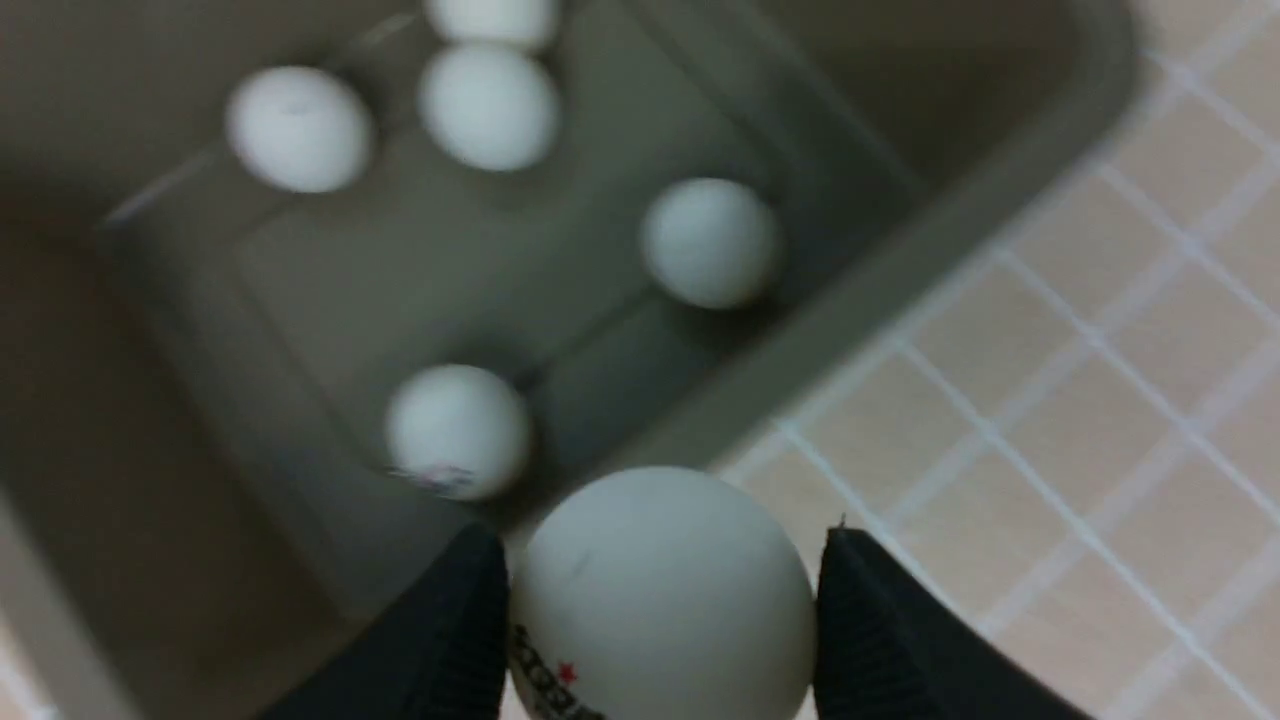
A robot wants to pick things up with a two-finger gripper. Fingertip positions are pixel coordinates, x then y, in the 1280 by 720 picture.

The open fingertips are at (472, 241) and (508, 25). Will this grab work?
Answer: No

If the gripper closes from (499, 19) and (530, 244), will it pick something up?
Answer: No

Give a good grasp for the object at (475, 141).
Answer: [[411, 157], [591, 104]]

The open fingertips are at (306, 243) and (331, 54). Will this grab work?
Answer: Yes

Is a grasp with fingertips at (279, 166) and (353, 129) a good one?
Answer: No

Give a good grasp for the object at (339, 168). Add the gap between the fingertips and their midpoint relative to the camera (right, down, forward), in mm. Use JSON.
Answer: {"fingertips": [[236, 199], [394, 97]], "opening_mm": 60, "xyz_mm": [-106, -73, 294]}

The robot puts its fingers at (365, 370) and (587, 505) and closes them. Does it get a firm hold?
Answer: No

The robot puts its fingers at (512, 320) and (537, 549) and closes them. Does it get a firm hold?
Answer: No

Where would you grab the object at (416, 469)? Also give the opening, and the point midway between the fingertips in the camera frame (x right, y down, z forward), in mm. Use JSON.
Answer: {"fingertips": [[402, 514], [540, 366]], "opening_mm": 59, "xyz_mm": [-51, 20, 269]}

